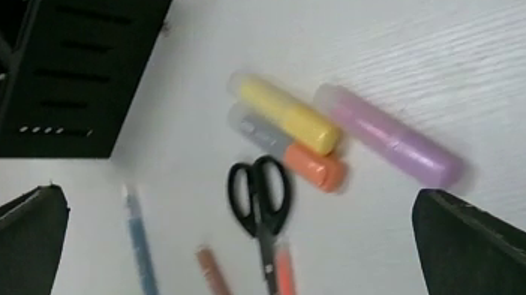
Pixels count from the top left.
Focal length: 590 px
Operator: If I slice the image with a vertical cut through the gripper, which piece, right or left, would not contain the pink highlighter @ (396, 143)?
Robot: left
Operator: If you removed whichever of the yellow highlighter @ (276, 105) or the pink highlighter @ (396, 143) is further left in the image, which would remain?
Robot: the pink highlighter
